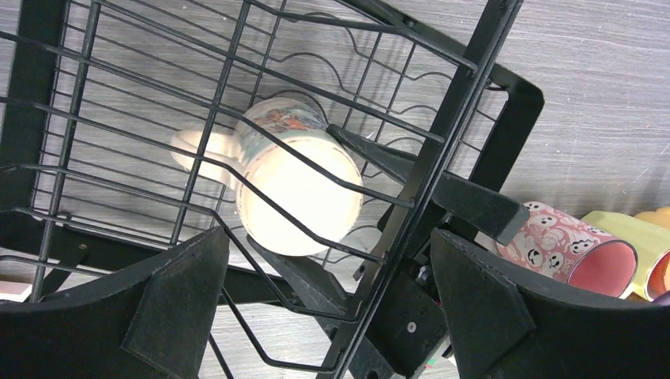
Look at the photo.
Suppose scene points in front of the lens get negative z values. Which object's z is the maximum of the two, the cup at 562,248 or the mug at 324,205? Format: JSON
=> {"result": "the mug"}
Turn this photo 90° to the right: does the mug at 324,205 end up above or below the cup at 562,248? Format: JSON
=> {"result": "above"}
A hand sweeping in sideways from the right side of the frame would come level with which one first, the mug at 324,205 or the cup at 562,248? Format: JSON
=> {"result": "the cup"}
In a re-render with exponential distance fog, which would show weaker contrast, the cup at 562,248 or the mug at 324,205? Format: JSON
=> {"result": "the cup"}
